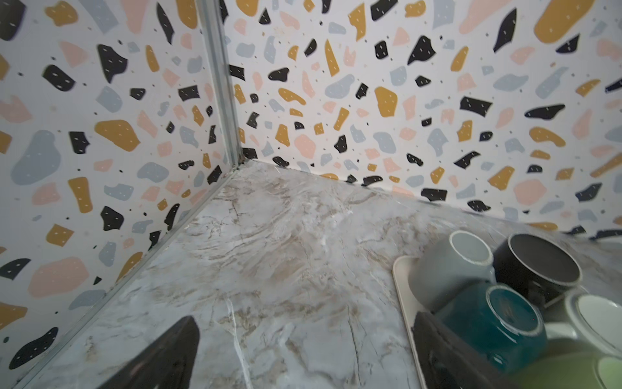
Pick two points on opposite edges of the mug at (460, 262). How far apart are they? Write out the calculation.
Actual size ≈ 11.6 cm
Edges: (410, 288), (489, 248)
Apparent size = √((489 − 410)² + (288 − 248)²) = 89 px
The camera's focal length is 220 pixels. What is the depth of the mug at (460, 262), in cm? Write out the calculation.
Depth = focal length × actual size / apparent size = 220 × 11.6 / 89 = 28.7 cm
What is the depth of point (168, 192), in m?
0.444
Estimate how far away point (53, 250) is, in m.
0.293
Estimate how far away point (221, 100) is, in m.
0.511
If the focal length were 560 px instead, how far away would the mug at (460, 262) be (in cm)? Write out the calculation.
Depth = focal length × actual size / apparent size = 560 × 11.6 / 89 = 73.0 cm
